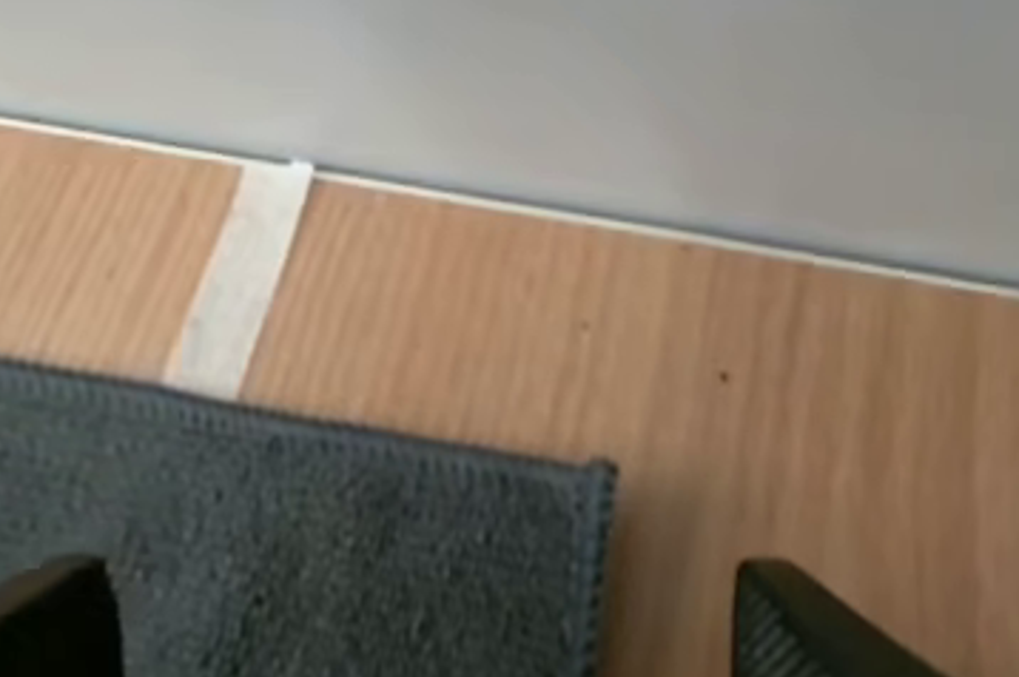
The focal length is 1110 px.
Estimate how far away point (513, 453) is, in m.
0.147
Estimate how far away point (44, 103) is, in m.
0.172
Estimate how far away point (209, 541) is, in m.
0.149
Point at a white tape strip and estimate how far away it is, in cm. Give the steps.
Pixel: (246, 265)
Edge pixels: (199, 390), (282, 166)
Size in the image = sqrt((282 - 199)**2 + (390 - 166)**2) = 239 px
Physical size ~ 3.6 cm
Distance = focal length * physical size / size in the image = 1110 * 3.6 / 239 = 16.7 cm
